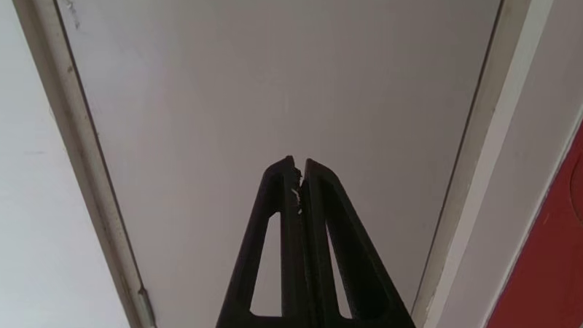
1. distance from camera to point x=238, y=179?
69.6 cm
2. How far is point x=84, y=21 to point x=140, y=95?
10.8 cm
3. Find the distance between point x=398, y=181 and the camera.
72.1 cm
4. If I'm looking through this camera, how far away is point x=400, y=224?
77.7 cm
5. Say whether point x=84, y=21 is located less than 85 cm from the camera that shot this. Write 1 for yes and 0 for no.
1
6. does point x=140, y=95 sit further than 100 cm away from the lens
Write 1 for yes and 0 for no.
0
